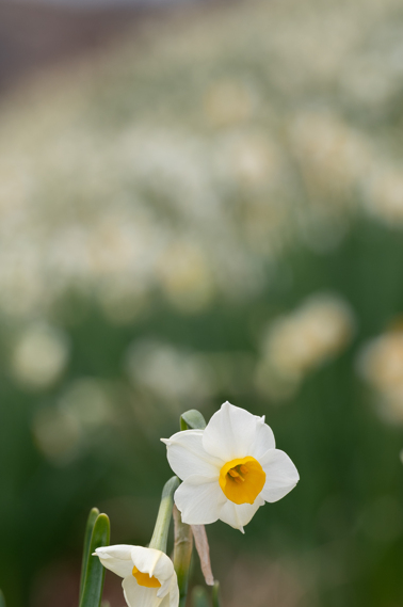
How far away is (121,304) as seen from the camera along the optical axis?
2010 millimetres

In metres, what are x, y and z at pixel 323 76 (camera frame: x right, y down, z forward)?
(0.59, -1.10, 4.05)

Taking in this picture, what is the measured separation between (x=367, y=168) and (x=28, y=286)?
2.84 ft

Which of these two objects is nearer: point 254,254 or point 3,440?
point 3,440

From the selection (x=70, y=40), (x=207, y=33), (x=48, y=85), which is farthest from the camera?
(x=70, y=40)

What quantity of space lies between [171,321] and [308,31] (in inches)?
156

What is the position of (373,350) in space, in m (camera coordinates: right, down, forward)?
(0.29, 0.08, 1.38)

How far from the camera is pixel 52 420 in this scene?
1.66 metres

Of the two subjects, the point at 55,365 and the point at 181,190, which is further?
the point at 181,190

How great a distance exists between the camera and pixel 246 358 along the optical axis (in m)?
1.71

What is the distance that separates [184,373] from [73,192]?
2048 millimetres

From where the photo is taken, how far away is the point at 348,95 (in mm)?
3414

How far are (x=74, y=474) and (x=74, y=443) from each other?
13 centimetres

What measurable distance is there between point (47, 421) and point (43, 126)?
433 centimetres

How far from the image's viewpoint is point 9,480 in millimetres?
1647

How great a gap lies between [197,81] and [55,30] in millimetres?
9004

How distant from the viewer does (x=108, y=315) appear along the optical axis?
2.02 m

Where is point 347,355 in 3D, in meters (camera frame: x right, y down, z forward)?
(0.28, 0.10, 1.62)

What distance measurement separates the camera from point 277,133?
7.37 ft

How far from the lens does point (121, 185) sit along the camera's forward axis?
3.29 meters

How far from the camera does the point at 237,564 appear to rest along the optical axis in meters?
1.62

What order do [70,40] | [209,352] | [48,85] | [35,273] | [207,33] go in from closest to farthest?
[209,352] < [35,273] < [207,33] < [48,85] < [70,40]

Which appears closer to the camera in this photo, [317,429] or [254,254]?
[317,429]
